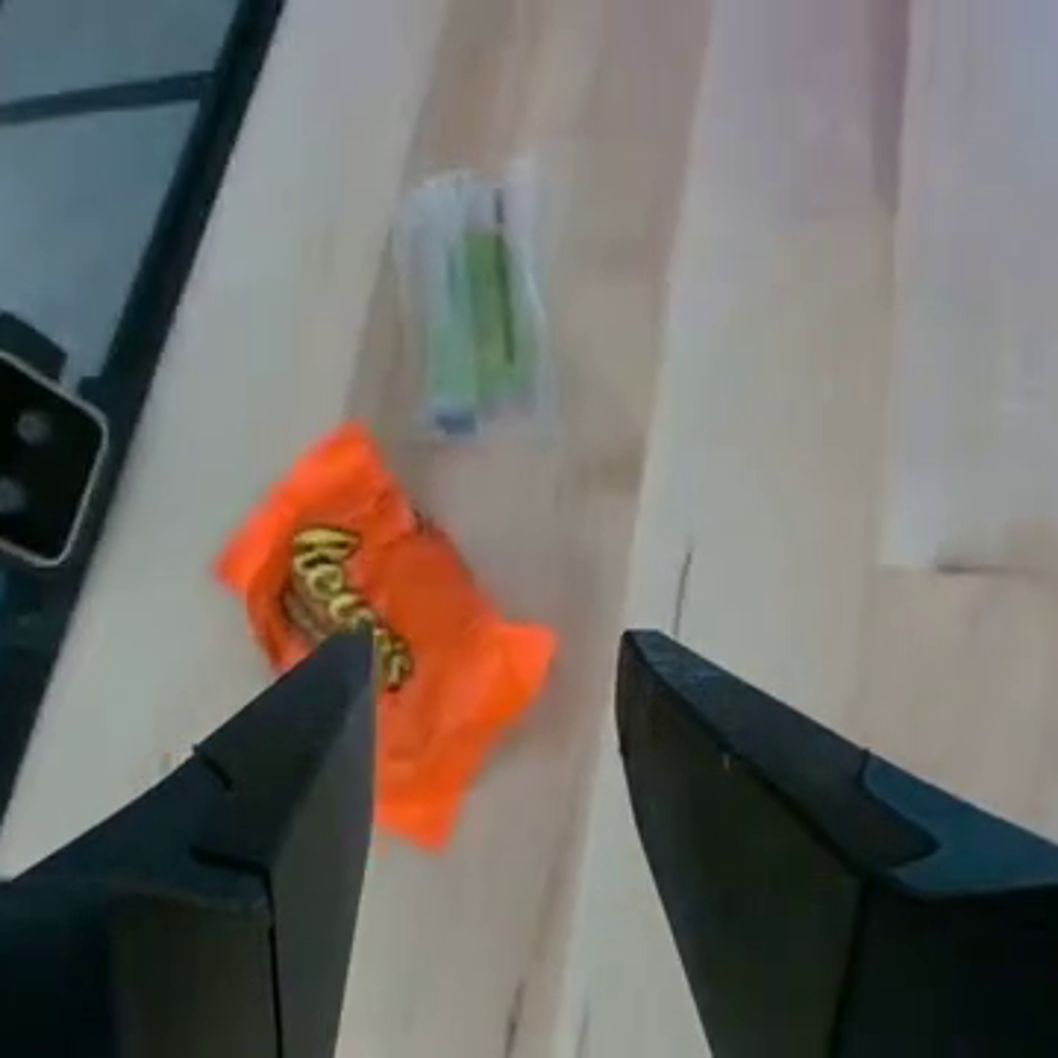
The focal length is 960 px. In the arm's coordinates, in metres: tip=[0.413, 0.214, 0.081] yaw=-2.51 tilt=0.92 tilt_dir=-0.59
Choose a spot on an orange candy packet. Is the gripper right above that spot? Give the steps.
Orange candy packet: at (339, 562)
Spot straight below the gripper: (671, 817)
Gap right in the image: about -0.057 m
Gap up in the image: about 0.051 m
Image right, in the arm's axes = (cos(yaw), sin(yaw)) = (cos(-2.51), sin(-2.51)) = (-0.807, -0.590)
Image up, in the arm's axes = (-sin(yaw), cos(yaw)) = (0.590, -0.807)
Move = gap right * image right + gap up * image up = -0.057 * (-0.807, -0.590) + 0.051 * (0.590, -0.807) = (0.076, -0.008) m
Goal = tip + move = (0.413, 0.214) + (0.076, -0.008) = (0.489, 0.206) m
Distance to move = sqrt(0.076^2 + (-0.008)^2) = 0.076 m
Lined up (within 0.02 m)? 0.076 >= 0.02, so no
